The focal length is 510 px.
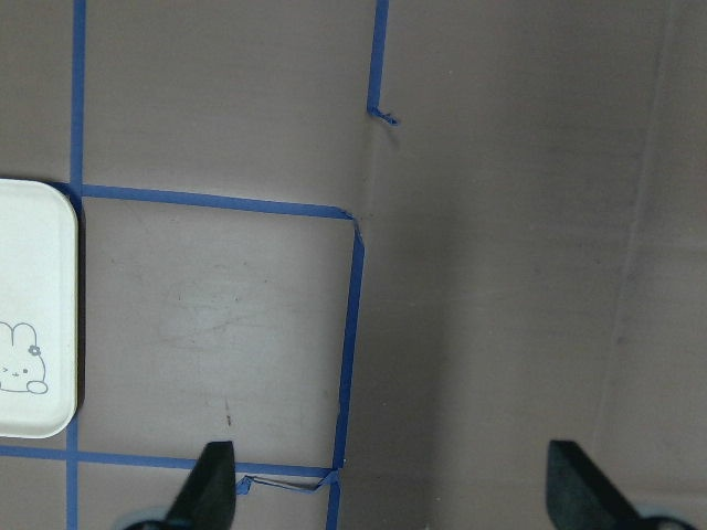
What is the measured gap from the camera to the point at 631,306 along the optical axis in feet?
1.515

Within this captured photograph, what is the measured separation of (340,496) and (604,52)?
1.496ft

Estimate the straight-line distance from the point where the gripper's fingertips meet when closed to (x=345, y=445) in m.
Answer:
0.331

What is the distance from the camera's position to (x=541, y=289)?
0.456m

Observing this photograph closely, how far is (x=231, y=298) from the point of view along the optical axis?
447 millimetres

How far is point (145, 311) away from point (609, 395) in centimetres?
42.7

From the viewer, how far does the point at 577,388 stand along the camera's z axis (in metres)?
0.472

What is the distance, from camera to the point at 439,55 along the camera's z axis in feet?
1.386

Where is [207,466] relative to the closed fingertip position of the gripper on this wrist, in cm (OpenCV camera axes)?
(-5.0, -0.7, -3.1)

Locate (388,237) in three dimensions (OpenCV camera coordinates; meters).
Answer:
(0.028, -0.025, 0.444)

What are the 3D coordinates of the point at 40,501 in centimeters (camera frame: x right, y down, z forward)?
(-29.1, 21.6, 46.9)

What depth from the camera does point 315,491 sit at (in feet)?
1.570

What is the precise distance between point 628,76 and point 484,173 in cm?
14.4

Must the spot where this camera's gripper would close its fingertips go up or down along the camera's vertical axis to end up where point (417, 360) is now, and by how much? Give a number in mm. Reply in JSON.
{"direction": "down", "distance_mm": 27}

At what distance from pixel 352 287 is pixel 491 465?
21.4 centimetres

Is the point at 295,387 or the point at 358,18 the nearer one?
the point at 358,18

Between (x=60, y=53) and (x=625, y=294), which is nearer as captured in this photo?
(x=60, y=53)

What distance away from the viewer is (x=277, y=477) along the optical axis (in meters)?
0.475

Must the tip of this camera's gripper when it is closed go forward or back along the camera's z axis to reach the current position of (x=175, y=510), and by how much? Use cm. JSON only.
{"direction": "back", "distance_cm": 4.9}

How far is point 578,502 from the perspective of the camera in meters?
0.126

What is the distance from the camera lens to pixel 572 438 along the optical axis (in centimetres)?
48.0

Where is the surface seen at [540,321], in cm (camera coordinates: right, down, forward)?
(16.6, 4.9, 46.1)

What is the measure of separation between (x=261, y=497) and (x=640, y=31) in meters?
0.527

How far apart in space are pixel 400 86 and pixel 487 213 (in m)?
0.130
